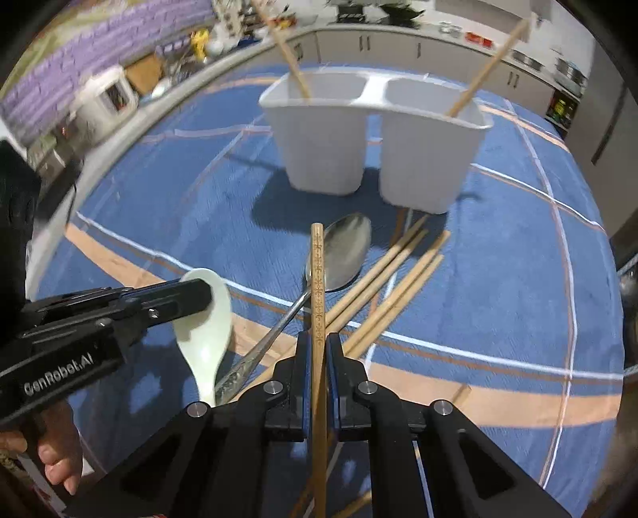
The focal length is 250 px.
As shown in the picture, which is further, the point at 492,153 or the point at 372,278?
the point at 492,153

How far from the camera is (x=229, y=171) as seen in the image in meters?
0.238

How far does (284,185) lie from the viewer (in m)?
0.216

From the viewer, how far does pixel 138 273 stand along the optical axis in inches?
7.72

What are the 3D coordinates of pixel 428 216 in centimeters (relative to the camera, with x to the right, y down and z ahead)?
(9.2, -4.9, 18.1)

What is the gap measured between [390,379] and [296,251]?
0.112m

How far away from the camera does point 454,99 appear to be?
12.5 cm

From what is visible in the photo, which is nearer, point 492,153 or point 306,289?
point 306,289

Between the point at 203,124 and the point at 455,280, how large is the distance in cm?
40.6

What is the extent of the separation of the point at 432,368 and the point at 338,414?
0.309 feet

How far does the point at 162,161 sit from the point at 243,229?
0.732 feet

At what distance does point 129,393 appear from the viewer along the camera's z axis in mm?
146

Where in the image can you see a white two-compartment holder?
[329, 143]

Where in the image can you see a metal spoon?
(347, 250)

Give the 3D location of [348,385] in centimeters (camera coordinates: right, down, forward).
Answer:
(1.2, 4.0, 8.2)

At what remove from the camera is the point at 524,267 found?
150 millimetres

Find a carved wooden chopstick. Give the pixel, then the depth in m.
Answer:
[318, 270], 0.133 m

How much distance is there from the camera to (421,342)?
0.142 metres

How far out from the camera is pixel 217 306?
140mm

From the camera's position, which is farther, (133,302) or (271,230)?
(271,230)
